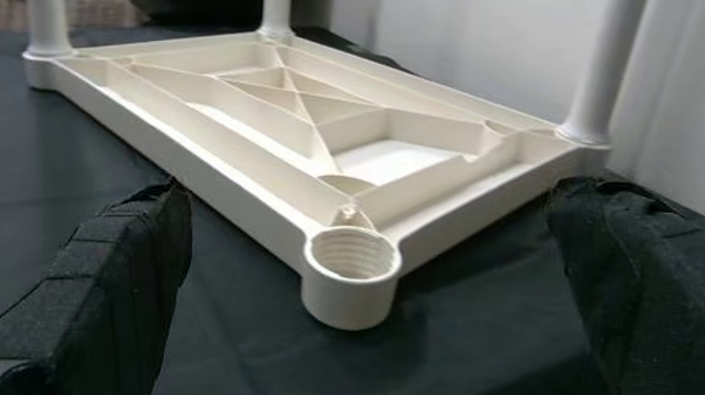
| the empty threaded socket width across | 5.1 centimeters |
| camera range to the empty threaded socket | 30.5 centimeters |
